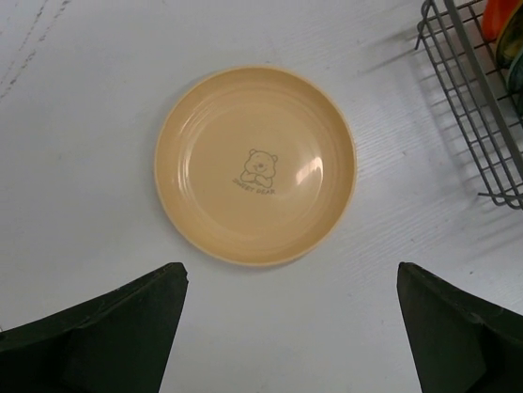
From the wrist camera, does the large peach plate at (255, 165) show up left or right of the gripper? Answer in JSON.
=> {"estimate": "left"}
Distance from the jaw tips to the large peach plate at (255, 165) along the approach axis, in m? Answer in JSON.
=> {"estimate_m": 0.214}
